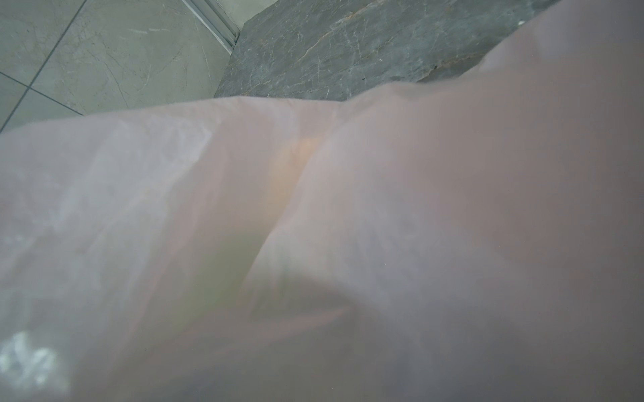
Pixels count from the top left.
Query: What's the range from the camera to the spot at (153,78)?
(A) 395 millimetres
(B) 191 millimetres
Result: (A)
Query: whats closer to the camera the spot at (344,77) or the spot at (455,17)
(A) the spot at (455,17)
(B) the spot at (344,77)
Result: (A)
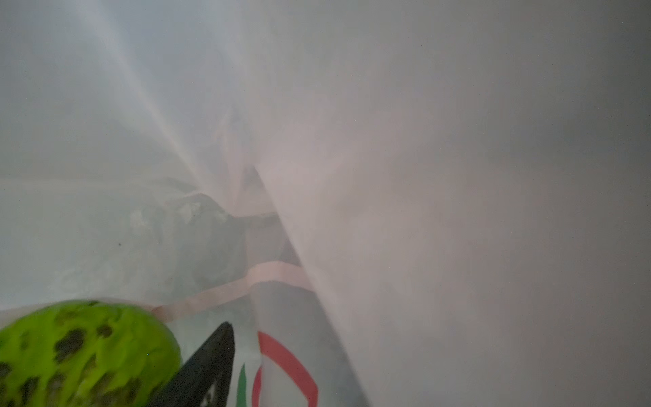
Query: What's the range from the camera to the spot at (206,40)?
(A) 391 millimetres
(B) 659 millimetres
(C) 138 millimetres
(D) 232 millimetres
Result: (D)
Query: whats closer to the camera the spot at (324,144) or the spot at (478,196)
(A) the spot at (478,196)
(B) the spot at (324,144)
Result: (A)
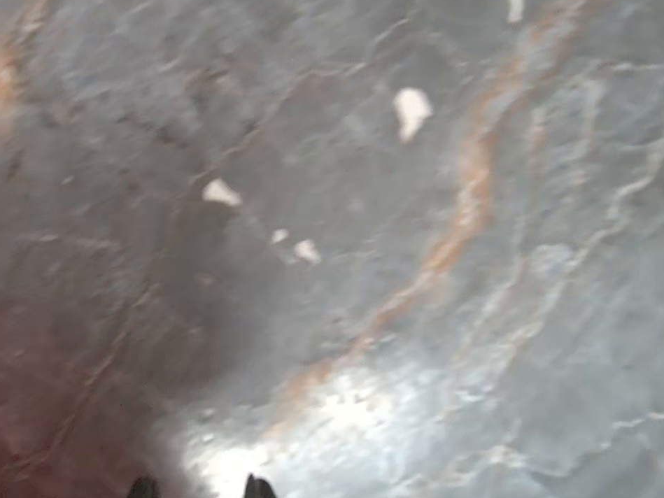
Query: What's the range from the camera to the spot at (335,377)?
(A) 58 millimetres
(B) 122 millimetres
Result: (B)
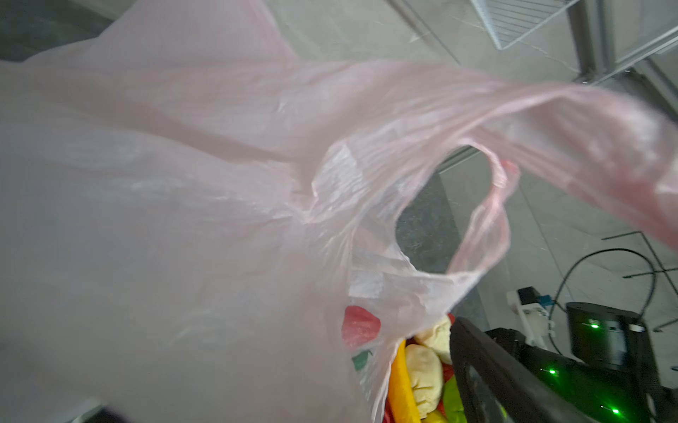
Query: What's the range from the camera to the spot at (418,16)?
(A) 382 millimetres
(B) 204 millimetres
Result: (A)
